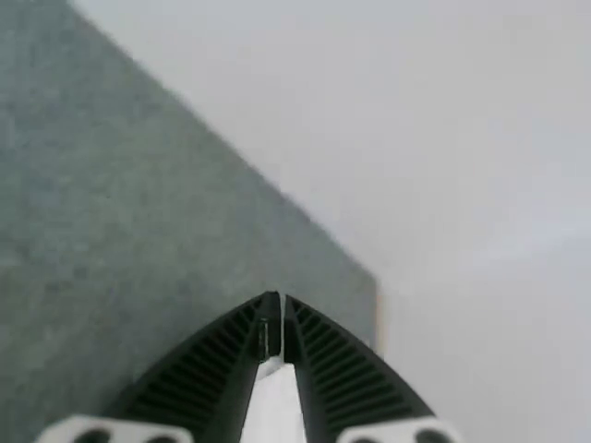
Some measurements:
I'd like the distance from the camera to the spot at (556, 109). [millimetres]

406 millimetres, roughly.

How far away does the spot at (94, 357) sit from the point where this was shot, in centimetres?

Roughly 29.9 centimetres.

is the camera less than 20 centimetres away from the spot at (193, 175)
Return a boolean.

False

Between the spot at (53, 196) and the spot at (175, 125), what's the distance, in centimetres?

The distance is about 15.6 centimetres.

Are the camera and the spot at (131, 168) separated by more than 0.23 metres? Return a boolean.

True

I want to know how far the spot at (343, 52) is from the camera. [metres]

Roughly 0.419 metres from the viewpoint.

